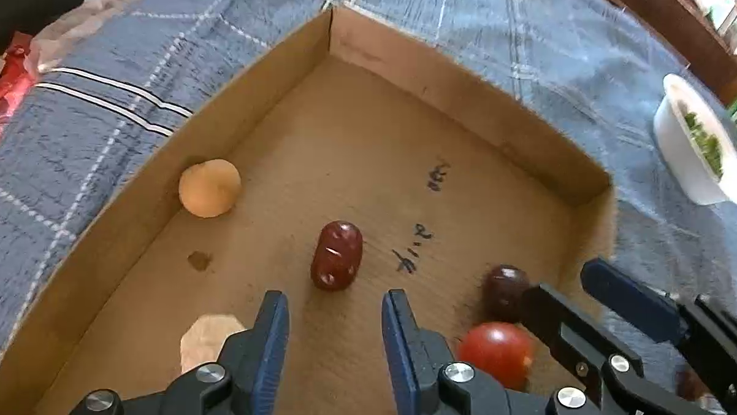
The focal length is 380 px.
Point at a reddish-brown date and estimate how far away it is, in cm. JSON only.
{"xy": [336, 254], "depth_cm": 15.6}
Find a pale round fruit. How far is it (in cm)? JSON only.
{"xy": [209, 188], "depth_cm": 15.8}
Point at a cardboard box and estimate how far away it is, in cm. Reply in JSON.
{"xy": [255, 108], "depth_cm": 19.1}
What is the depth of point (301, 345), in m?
0.153
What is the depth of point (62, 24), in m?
0.492
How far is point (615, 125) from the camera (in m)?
0.262
